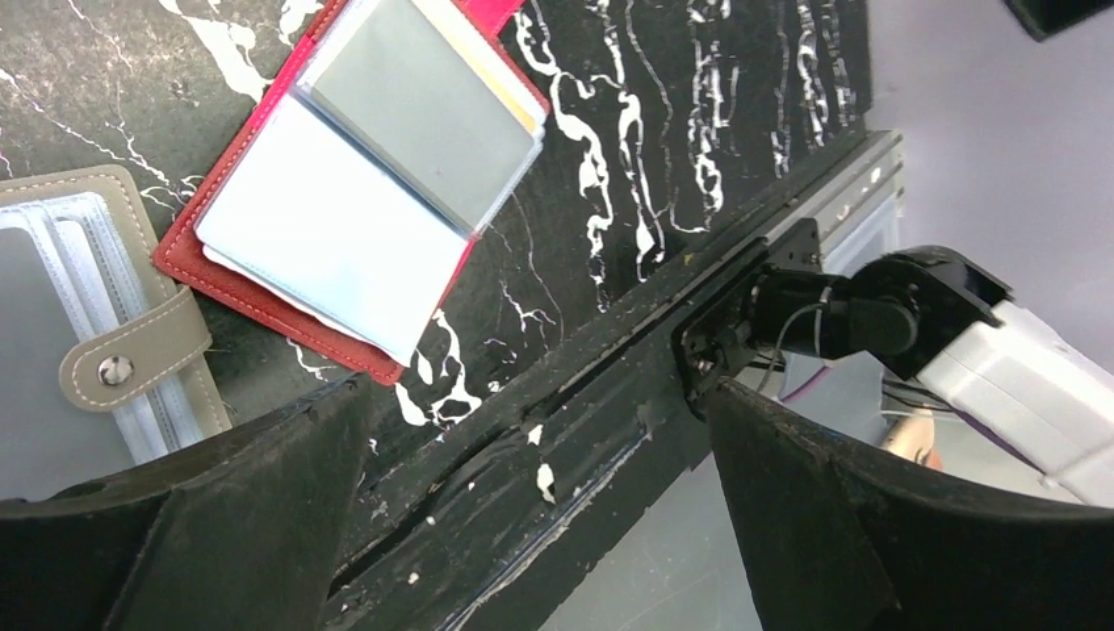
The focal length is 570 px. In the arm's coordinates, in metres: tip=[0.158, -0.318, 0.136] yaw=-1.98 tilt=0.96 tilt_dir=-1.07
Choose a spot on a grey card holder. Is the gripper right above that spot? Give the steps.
Grey card holder: at (109, 400)
Where the gripper would land: (368, 330)
Error right in the picture ≈ -0.086 m
Error up in the picture ≈ -0.008 m
Picture right, in the arm's axes = (cos(yaw), sin(yaw)) = (cos(-1.98), sin(-1.98)) = (-0.398, -0.917)
Picture up, in the arm's axes = (-sin(yaw), cos(yaw)) = (0.917, -0.398)
Move = error right · picture right + error up · picture up = -0.086 · (-0.398, -0.917) + (-0.008) · (0.917, -0.398) = (0.027, 0.082) m
Target = tip + move = (0.158, -0.318) + (0.027, 0.082) = (0.185, -0.236) m
Distance to move = √(0.027² + 0.082²) = 0.086 m
Lined up (within 0.02 m)? 0.086 ≥ 0.02, so no
